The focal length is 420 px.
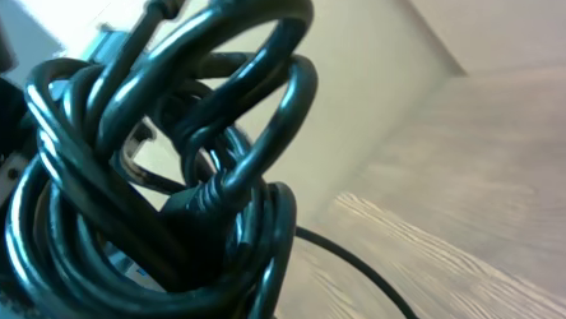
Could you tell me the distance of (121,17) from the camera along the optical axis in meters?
0.863

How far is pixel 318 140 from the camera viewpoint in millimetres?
1022

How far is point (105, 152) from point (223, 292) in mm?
38

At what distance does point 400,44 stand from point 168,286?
40.99 inches

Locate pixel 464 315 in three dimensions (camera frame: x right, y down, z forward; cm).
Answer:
(21.0, 18.2, 49.2)

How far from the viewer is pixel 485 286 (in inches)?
19.89

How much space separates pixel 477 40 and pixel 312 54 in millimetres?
337

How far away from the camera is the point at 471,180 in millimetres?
681

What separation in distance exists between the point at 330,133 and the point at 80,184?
3.165 ft

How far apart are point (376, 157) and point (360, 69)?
21.4 cm

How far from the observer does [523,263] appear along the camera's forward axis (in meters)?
0.495

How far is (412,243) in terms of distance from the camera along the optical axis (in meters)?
0.663

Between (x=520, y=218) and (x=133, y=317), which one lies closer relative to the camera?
(x=133, y=317)

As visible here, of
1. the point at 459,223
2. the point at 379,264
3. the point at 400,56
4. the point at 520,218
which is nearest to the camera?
the point at 520,218

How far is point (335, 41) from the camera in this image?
99.8cm

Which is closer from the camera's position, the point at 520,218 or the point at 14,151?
the point at 14,151

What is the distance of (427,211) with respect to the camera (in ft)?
2.293

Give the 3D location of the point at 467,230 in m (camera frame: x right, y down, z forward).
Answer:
(0.256, 0.100, 0.601)

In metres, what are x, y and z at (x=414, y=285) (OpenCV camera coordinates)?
(0.182, 0.175, 0.586)

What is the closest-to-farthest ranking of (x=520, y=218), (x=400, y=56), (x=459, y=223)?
(x=520, y=218) < (x=459, y=223) < (x=400, y=56)

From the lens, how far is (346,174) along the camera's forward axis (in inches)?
41.20

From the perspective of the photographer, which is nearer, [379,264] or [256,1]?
[256,1]

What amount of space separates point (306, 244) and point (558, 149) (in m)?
0.493
